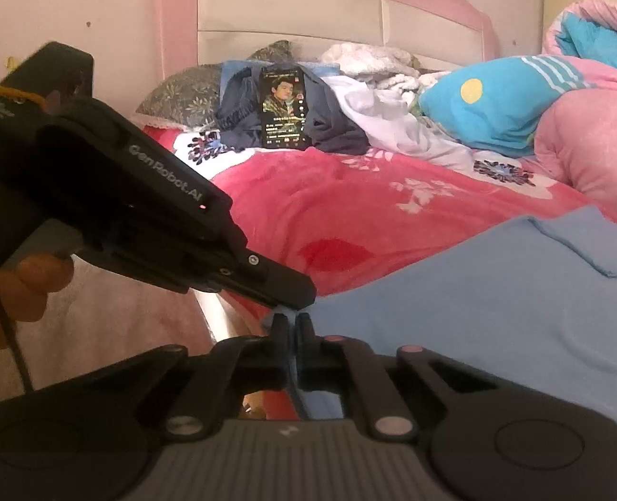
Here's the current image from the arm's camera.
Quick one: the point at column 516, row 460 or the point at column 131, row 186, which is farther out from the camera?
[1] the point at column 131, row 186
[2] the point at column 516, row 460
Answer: 1
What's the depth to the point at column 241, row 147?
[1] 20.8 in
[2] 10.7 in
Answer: 1
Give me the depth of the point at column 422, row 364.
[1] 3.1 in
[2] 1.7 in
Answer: 1
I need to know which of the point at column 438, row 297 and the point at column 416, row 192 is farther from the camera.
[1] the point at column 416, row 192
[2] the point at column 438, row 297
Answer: 1
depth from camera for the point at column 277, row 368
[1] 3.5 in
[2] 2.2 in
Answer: 1
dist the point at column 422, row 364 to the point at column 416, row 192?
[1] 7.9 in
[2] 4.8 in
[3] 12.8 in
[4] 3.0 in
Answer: 3
